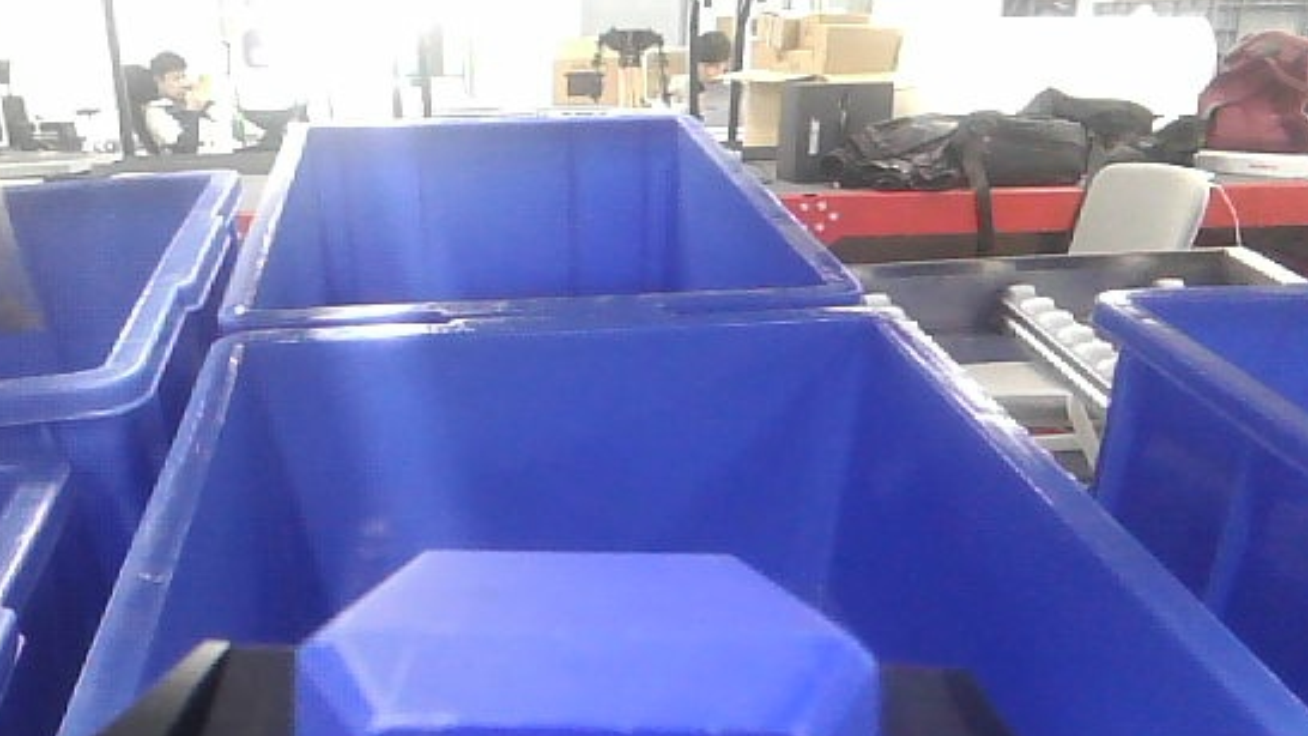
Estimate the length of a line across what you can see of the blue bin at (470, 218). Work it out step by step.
Real span ~ 34.3 cm
Edge pixels: (253, 228), (782, 206)
Span in pixels = sqrt((782 - 253)**2 + (228 - 206)**2) = 529 px
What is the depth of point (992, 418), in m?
0.504
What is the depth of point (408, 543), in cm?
64.6
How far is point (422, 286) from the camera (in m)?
1.016
